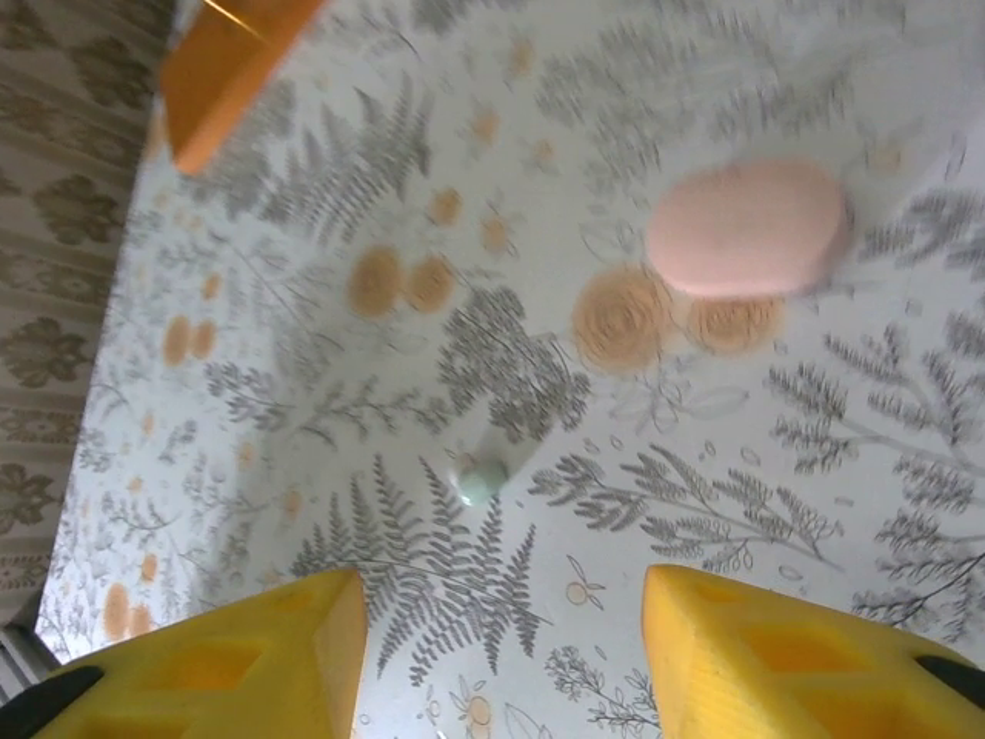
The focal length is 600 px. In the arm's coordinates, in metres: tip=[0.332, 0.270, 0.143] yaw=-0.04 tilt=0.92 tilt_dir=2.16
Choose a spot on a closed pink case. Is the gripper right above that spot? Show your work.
Closed pink case: pixel (748, 228)
Spot straight below the gripper: (744, 558)
Gap right in the picture ≈ 0.021 m
Gap up in the picture ≈ 0.097 m
Picture right, in the arm's axes = (cos(yaw), sin(yaw)) = (cos(-0.04), sin(-0.04)) = (0.999, -0.040)
Picture up, in the arm's axes = (-sin(yaw), cos(yaw)) = (0.040, 0.999)
Move = gap right · picture right + gap up · picture up = 0.021 · (0.999, -0.040) + 0.097 · (0.040, 0.999) = (0.025, 0.096) m
Goal = tip + move = (0.332, 0.270) + (0.025, 0.096) = (0.357, 0.366) m
Length of the move = √(0.025² + 0.096²) = 0.099 m
Lined up (within 0.02 m)? 0.099 ≥ 0.02, so no
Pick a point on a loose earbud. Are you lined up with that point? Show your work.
Loose earbud: pixel (482, 482)
Spot straight below the gripper: (744, 558)
Gap right in the picture ≈ -0.094 m
Gap up in the picture ≈ 0.029 m
Picture right, in the arm's axes = (cos(yaw), sin(yaw)) = (cos(-0.04), sin(-0.04)) = (0.999, -0.040)
Picture up, in the arm's axes = (-sin(yaw), cos(yaw)) = (0.040, 0.999)
Move = gap right · picture right + gap up · picture up = -0.094 · (0.999, -0.040) + 0.029 · (0.040, 0.999) = (-0.093, 0.033) m
Goal = tip + move = (0.332, 0.270) + (-0.093, 0.033) = (0.239, 0.303) m
Length of the move = √((-0.093)² + 0.033²) = 0.099 m
Lined up (within 0.02 m)? 0.099 ≥ 0.02, so no
